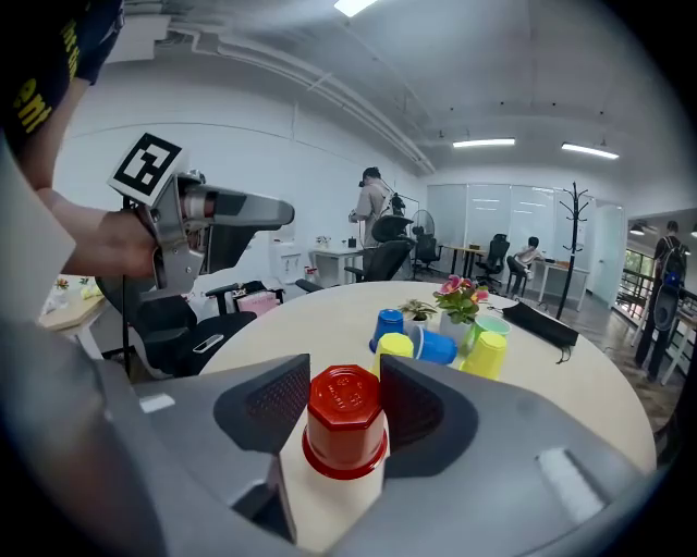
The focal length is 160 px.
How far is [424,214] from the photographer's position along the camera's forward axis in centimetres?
380.3

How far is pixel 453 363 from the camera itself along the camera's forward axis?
0.836 feet

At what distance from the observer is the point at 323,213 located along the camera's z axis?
7.221 ft

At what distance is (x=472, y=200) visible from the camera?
3293mm

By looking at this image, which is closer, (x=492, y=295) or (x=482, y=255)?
(x=492, y=295)

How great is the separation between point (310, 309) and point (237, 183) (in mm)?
1689

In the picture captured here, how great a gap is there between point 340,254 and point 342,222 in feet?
2.996

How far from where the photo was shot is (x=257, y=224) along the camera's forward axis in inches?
5.85

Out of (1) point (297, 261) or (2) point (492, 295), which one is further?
(1) point (297, 261)

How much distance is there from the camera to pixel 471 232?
3461 mm

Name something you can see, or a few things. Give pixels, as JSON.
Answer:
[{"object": "red cup", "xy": [346, 430]}]

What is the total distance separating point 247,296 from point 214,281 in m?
0.671

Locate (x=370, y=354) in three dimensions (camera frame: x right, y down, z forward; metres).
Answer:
(0.047, 0.154, 0.302)

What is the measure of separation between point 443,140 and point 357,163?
274.5 centimetres

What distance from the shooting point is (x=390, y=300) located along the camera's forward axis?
551 millimetres

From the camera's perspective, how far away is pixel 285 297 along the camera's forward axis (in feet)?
5.683

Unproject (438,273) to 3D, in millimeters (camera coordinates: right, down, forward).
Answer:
(2342, -49, 3887)

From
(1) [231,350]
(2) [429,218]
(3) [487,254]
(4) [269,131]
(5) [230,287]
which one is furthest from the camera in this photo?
(2) [429,218]
